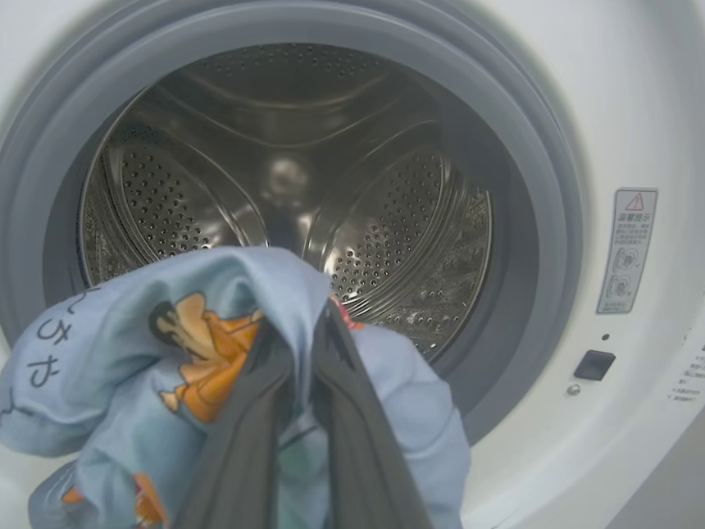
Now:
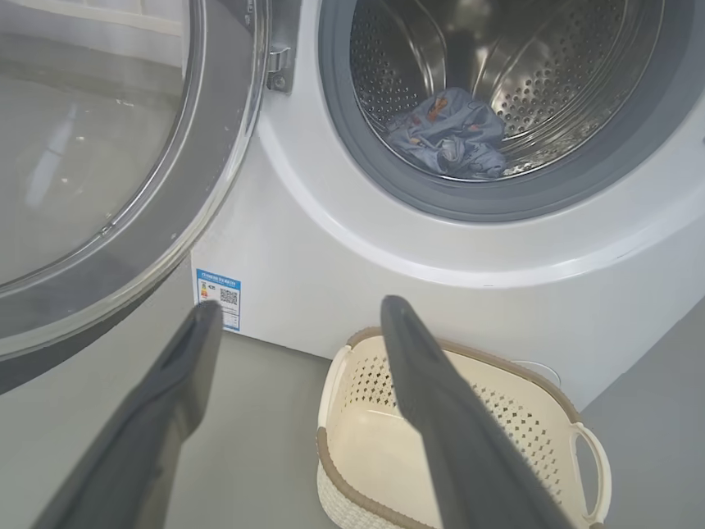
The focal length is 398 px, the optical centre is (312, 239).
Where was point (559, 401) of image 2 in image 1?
out of view
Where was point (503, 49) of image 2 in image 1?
[327, 217]
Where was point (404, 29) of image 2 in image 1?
[211, 196]
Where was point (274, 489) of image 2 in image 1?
out of view
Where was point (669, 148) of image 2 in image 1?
[531, 403]
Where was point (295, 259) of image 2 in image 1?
out of view
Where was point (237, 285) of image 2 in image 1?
out of view
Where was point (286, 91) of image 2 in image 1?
out of view
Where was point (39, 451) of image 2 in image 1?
out of view
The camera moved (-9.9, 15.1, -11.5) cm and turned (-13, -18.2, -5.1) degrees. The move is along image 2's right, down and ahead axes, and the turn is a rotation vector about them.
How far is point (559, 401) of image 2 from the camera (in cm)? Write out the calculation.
Same point in image 1: out of view, so can't triangulate
Depth by eye ≈ 45.5 cm
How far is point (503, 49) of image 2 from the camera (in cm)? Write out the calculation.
Same point in image 1: (327, 217)
Lens distortion: small
Corrected for the turn = (327, 217) rotated by (13, 18.2, 5.1) degrees = (470, 126)
Shift in y = 126 - 49 = 77 px
Pixels from centre = 126 - 239 = -113 px
Depth = (focal length * move down - pixels from centre * move ahead) / shift = (398 * 15.1 - (-113) * (-11.5)) / 77 = (6009.8 - 1299.5) / 77 = 4710.3 / 77 = 61.2 cm
